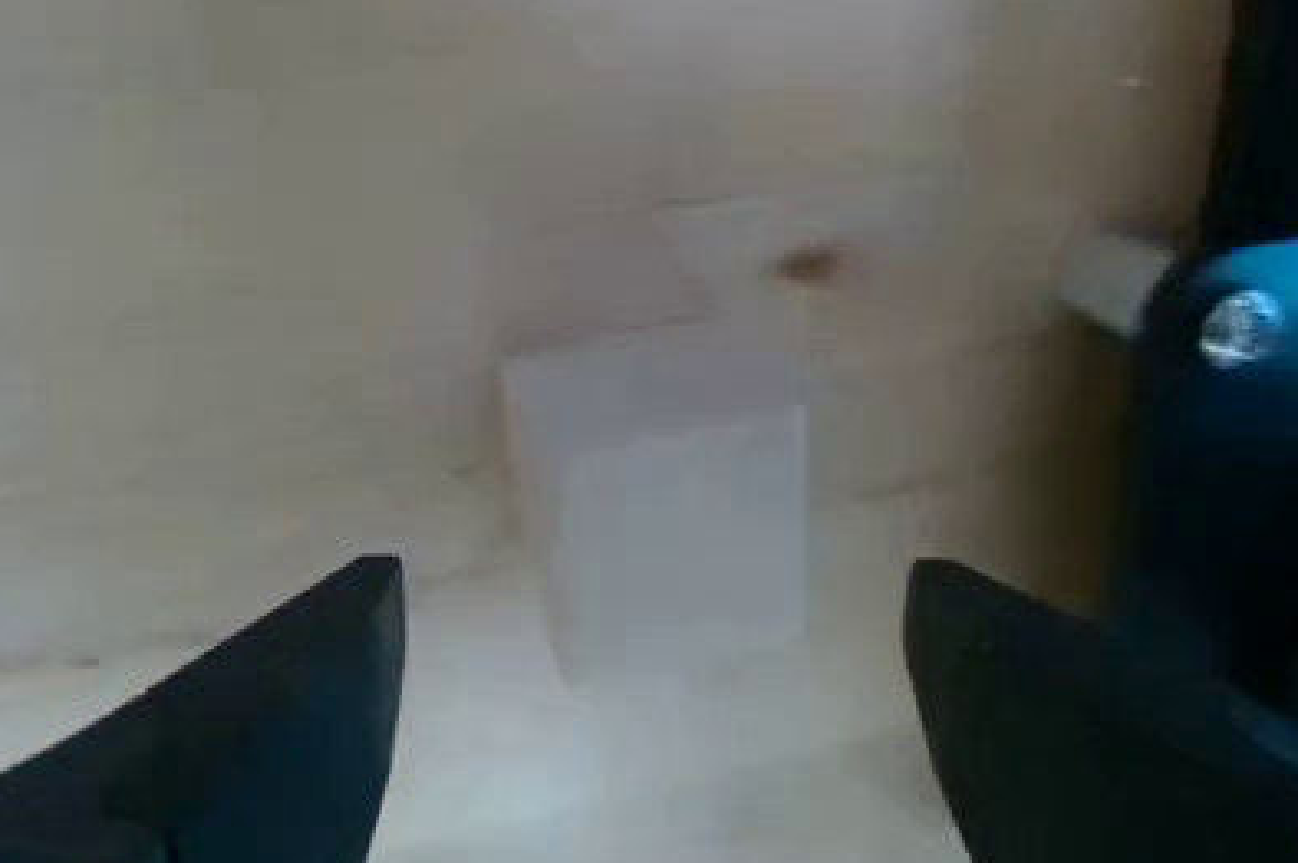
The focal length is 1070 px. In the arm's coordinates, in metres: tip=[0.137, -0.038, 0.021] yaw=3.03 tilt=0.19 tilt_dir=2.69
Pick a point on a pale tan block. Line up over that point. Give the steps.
Pale tan block: pixel (657, 485)
Going straight down, the gripper lands at: (638, 530)
Gap right in the picture ≈ 0.002 m
Gap up in the picture ≈ 0.005 m
Picture right, in the arm's axes = (cos(yaw), sin(yaw)) = (cos(3.03), sin(3.03)) = (-0.994, 0.111)
Picture up, in the arm's axes = (-sin(yaw), cos(yaw)) = (-0.111, -0.994)
Move = gap right · picture right + gap up · picture up = 0.002 · (-0.994, 0.111) + 0.005 · (-0.111, -0.994) = (-0.003, -0.005) m
Target = tip + move = (0.137, -0.038) + (-0.003, -0.005) = (0.134, -0.043) m
Distance to move = √((-0.003)² + (-0.005)²) = 0.006 m
Lined up to begin with (within 0.02 m)? 0.006 < 0.02, so yes
